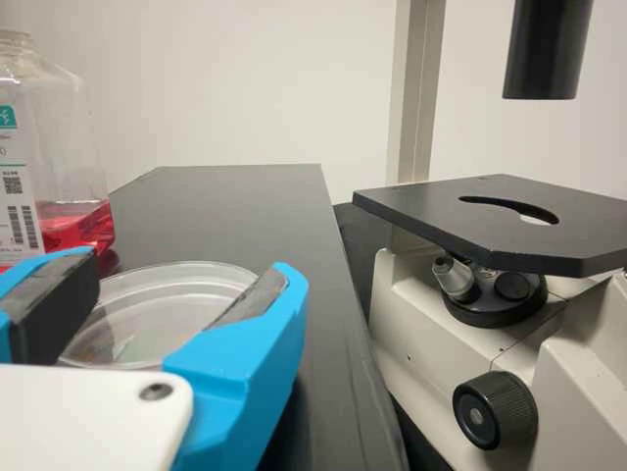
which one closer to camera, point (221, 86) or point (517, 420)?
Point (517, 420).
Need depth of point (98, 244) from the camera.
Approx. 12 inches.
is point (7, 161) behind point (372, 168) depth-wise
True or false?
False.
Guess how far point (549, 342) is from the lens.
Approx. 10 inches.
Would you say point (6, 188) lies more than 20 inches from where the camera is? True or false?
False.
